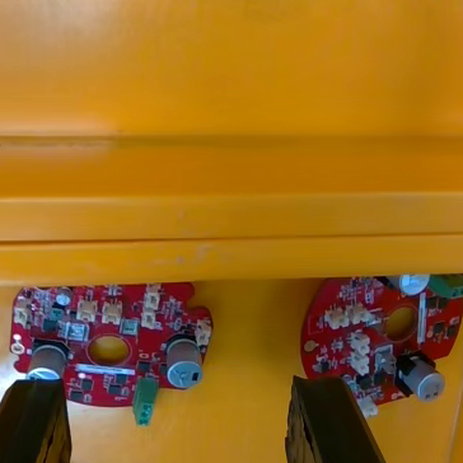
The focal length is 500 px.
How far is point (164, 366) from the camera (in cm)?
23.9
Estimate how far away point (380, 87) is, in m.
0.221
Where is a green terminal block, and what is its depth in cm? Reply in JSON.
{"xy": [144, 397], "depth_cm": 23.4}
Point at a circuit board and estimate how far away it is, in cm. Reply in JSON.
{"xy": [363, 332], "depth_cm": 23.9}
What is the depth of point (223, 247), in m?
0.164
